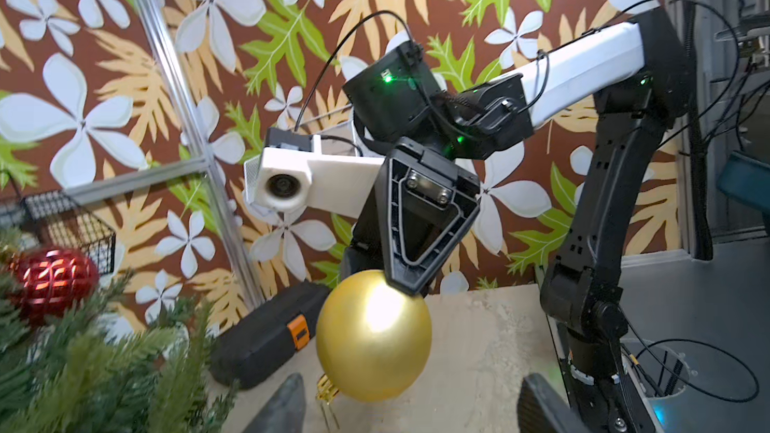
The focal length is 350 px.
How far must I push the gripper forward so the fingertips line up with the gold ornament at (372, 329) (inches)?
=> 2.1 in
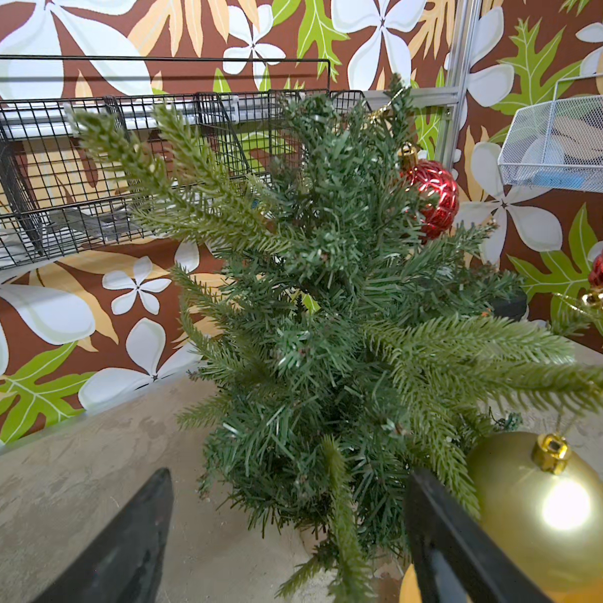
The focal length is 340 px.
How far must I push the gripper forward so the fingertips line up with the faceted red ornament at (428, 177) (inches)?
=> 6.3 in
